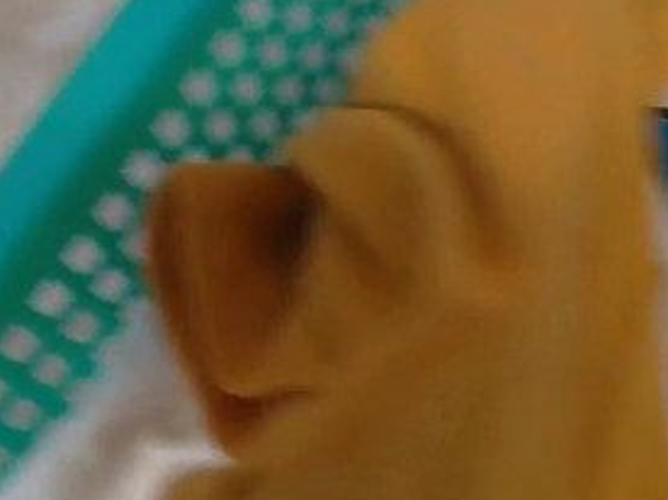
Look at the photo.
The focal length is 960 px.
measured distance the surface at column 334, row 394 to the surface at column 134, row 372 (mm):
42
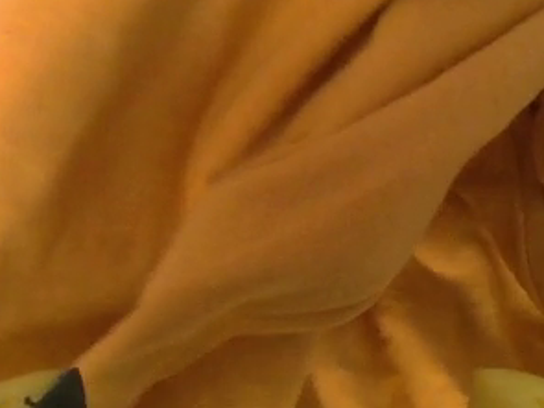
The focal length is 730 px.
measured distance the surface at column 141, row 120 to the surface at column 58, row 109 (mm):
15
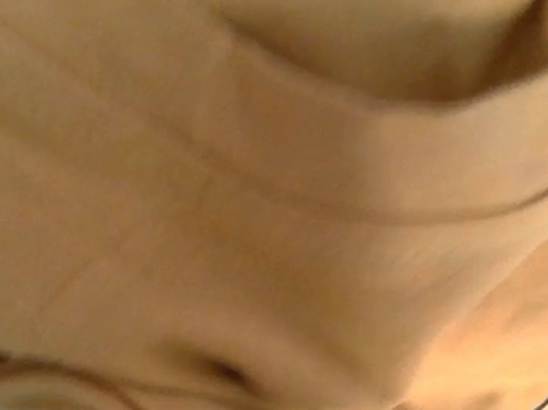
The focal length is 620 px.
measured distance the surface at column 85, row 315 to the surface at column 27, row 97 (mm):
29
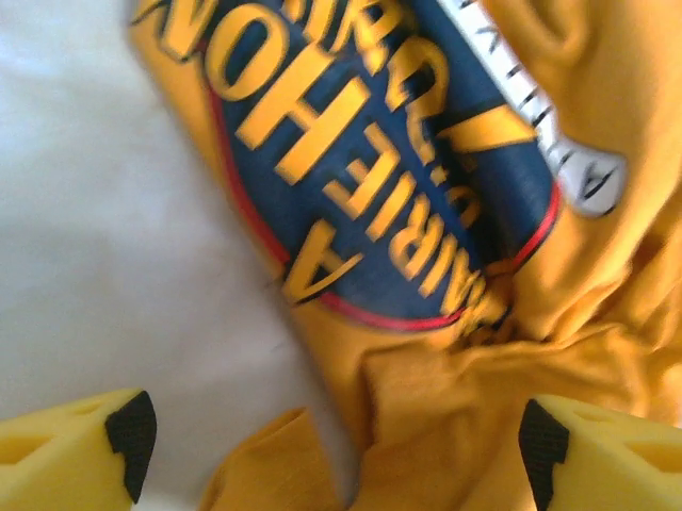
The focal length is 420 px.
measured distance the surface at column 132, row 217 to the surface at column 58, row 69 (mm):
37
